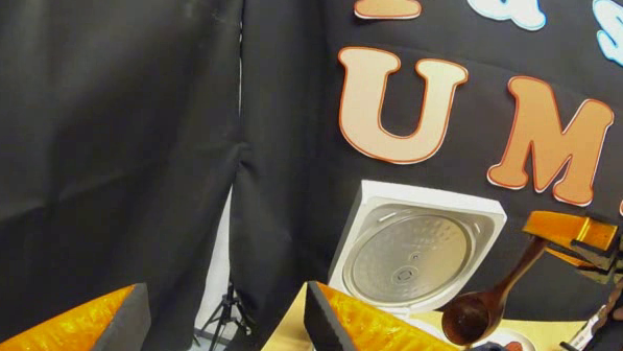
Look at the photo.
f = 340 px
camera-to-point at (513, 143) distance (mm):
735
camera-to-point at (377, 234) distance (mm):
449
camera-to-tripod at pixel (222, 316) distance (mm):
1247
camera-to-point at (417, 125) distance (mm):
802
